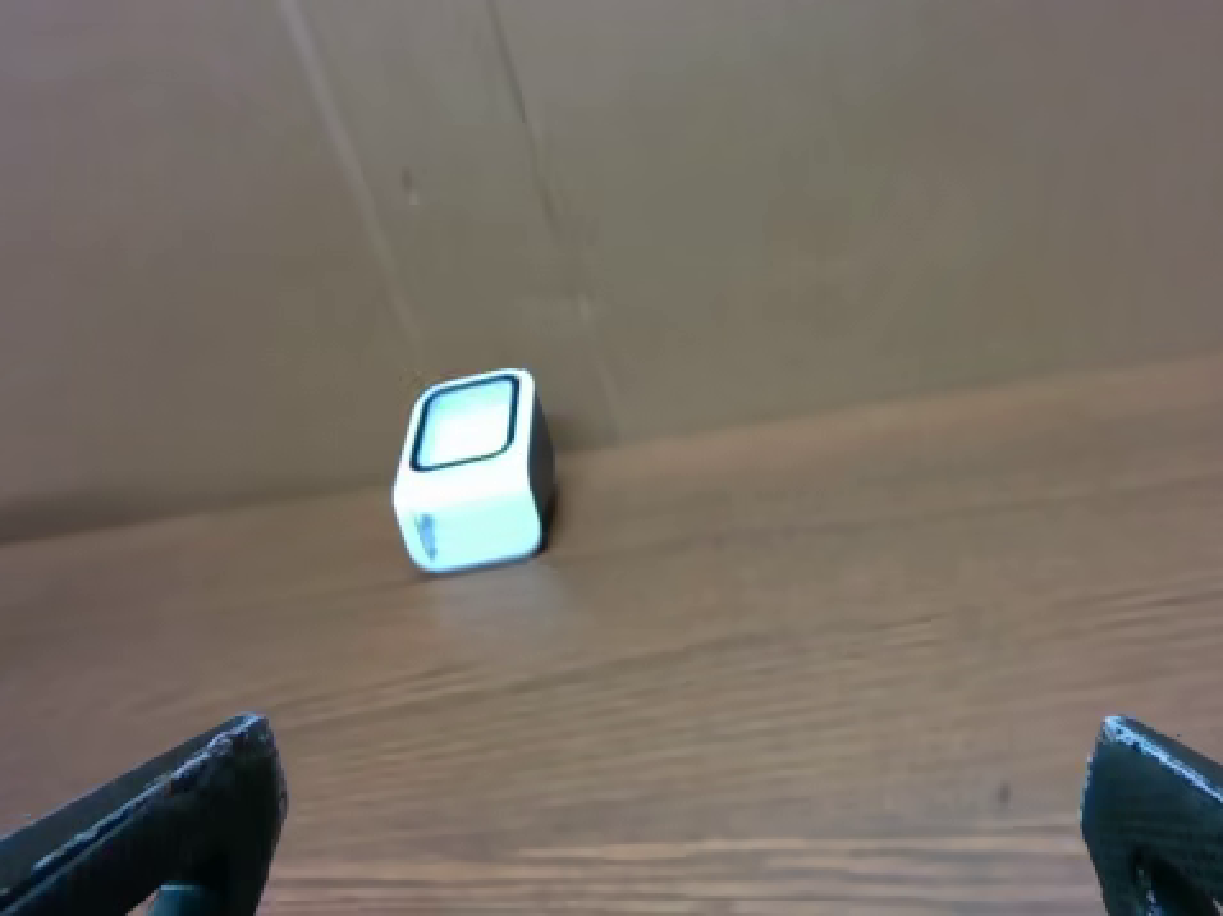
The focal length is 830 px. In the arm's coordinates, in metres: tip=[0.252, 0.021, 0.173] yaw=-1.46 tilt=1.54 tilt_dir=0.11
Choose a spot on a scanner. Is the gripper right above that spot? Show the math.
Scanner: at (474, 472)
Spot straight below the gripper: below the picture
Gap right in the picture ≈ -0.161 m
Gap up in the picture ≈ 0.388 m
Picture right, in the arm's axes = (cos(yaw), sin(yaw)) = (cos(-1.46), sin(-1.46)) = (0.111, -0.994)
Picture up, in the arm's axes = (-sin(yaw), cos(yaw)) = (0.994, 0.111)
Move = gap right × picture right + gap up × picture up = -0.161 × (0.111, -0.994) + 0.388 × (0.994, 0.111) = (0.368, 0.203) m
Target = tip + move = (0.252, 0.021) + (0.368, 0.203) = (0.620, 0.224) m
Distance to move = √(0.368² + 0.203²) = 0.420 m
Lined up (within 0.02 m)? 0.420 ≥ 0.02, so no
